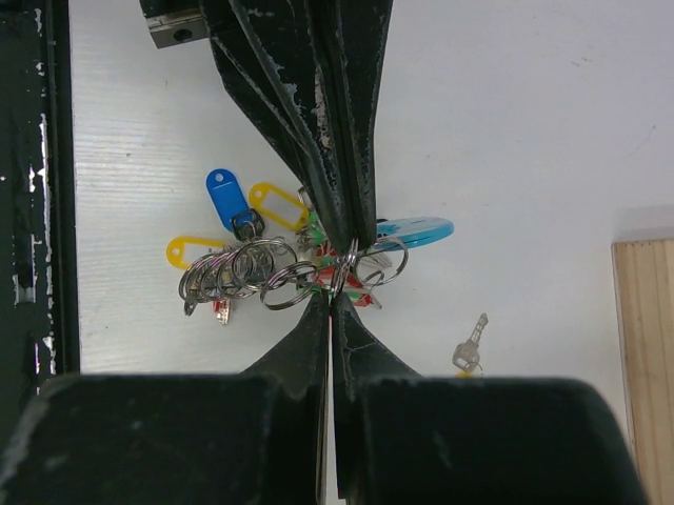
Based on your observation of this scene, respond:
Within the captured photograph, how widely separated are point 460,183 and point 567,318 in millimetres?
169

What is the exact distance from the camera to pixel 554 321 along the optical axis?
38.5 centimetres

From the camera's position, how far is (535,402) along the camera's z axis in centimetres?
3.3

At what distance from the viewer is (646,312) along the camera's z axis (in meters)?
0.384

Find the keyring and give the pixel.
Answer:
[416, 229]

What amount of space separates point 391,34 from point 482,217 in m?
0.175

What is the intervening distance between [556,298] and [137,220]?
367 millimetres

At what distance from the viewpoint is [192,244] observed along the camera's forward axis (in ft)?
0.947

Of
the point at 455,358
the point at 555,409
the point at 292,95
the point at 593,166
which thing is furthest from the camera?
the point at 593,166

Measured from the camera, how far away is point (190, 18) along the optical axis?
0.133m

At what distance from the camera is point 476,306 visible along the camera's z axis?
359 millimetres

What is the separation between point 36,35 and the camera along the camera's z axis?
26.3 centimetres

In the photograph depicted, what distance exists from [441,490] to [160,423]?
2.2cm

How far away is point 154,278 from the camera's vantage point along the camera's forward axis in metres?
0.281

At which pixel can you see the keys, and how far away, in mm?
(471, 347), 355 mm

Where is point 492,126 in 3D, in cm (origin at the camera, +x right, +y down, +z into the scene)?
(14.1, -11.6, 37.2)

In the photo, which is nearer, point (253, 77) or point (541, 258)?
point (253, 77)

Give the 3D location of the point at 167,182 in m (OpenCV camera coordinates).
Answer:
(-0.118, -0.050, 0.286)

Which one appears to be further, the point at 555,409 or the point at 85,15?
the point at 85,15
